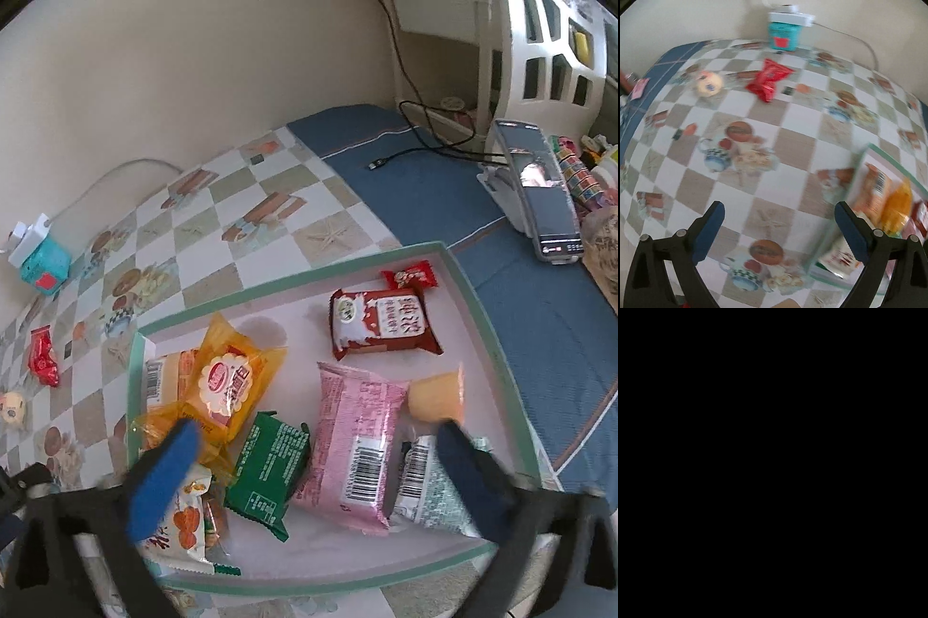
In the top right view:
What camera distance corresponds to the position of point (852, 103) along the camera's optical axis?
273mm

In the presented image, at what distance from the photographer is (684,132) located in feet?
0.82

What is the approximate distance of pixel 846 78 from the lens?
0.31 m

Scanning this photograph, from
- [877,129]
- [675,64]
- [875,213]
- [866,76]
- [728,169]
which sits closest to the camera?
[875,213]

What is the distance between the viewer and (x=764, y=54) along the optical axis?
339 millimetres

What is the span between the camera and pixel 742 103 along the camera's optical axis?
0.886ft

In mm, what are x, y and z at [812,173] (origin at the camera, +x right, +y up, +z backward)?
(60, -30, -219)

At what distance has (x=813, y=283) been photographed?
0.15m

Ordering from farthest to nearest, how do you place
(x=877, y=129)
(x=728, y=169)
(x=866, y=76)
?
(x=866, y=76), (x=877, y=129), (x=728, y=169)

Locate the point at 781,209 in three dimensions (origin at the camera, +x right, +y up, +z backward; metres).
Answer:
(0.010, -0.080, -0.200)

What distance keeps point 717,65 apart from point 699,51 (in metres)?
0.17

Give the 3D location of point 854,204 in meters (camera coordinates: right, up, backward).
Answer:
(0.125, -0.077, -0.192)

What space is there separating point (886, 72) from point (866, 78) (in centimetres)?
12.4

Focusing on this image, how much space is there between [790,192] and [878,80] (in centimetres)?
41.8

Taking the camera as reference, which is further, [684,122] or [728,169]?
[684,122]

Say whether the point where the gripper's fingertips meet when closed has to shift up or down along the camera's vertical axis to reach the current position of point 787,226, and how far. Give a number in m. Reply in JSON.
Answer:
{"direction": "down", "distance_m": 0.061}

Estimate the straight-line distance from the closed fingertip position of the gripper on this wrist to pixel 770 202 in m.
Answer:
0.08

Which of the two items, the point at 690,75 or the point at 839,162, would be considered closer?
the point at 839,162

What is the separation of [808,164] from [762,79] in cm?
17.3

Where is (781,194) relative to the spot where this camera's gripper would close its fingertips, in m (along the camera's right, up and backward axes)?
(0.007, -0.017, -0.080)

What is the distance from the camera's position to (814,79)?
297 millimetres

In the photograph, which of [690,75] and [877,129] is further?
[690,75]

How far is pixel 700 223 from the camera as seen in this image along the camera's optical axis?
0.07 meters

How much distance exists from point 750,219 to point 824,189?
0.12 m

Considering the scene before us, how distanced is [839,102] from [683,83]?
15.48 inches

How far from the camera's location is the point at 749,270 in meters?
0.16

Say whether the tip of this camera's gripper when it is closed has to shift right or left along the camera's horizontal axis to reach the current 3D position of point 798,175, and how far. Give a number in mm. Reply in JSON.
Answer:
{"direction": "right", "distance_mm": 33}
